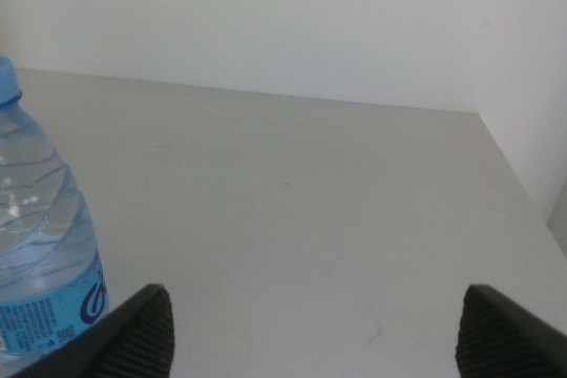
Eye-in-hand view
Does the label @ (26, 326) lie on the left-hand or right-hand side of the gripper?
left
How far ahead, along the approach direction, is the label @ (26, 326) from the gripper fingers, in cm? Just the number.
8.7
How much higher or lower than the tool line is the label @ (26, 326), as seen by the wrist camera, in cm? Just the number. Count down as positive.
+6.6
Quick one: fingertip distance to the bottle, in cm? Just the number.
15.6
